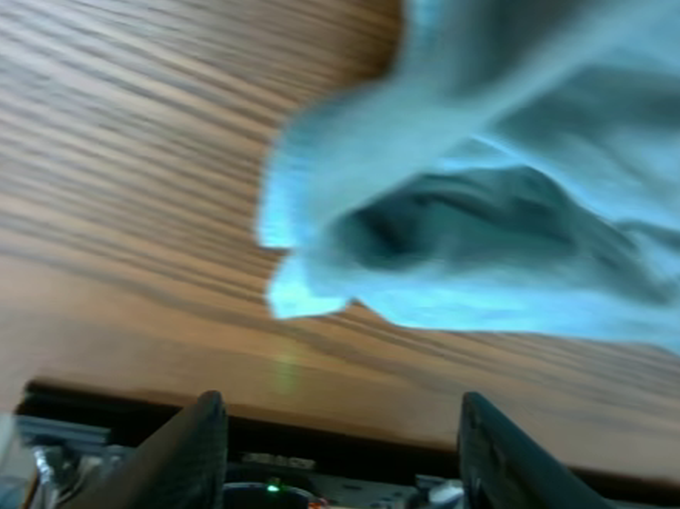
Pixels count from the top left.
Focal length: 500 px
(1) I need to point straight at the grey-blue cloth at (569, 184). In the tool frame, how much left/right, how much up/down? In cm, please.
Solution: Right 6.6 centimetres, then up 2.2 centimetres.
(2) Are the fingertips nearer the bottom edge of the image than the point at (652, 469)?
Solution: No.
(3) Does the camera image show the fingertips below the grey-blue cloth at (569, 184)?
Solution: Yes.
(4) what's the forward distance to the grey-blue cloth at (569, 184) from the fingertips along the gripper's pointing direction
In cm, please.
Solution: 6.7 centimetres.
